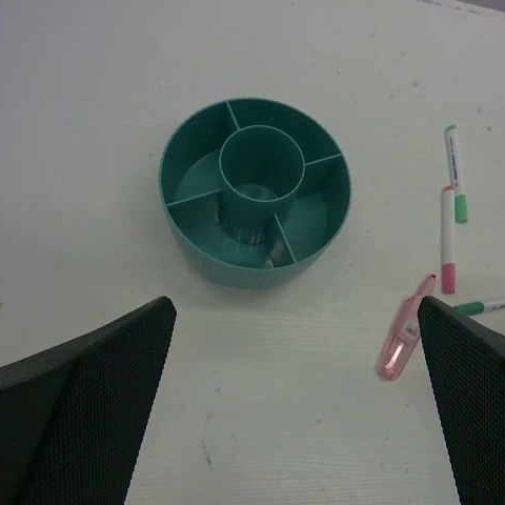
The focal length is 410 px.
[request] Would the pink stubby tube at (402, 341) be on the left or right hand side of a person looking over the camera's shoulder?
[reply] right
[request] Which side of the image centre is crowded by the pink stubby tube, right or left?
[reply] right
